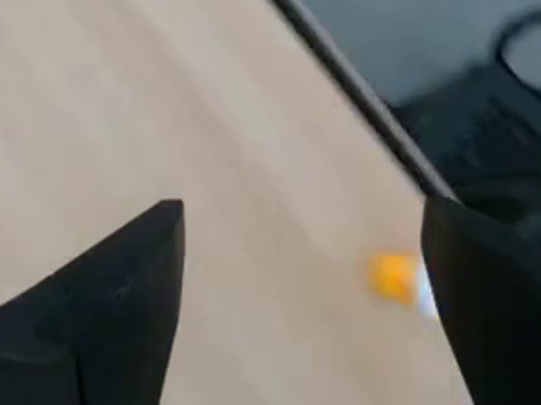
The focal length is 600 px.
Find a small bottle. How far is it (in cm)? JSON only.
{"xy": [400, 281], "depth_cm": 27.3}
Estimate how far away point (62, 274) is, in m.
0.075
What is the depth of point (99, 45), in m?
0.275
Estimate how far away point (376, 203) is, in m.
0.284
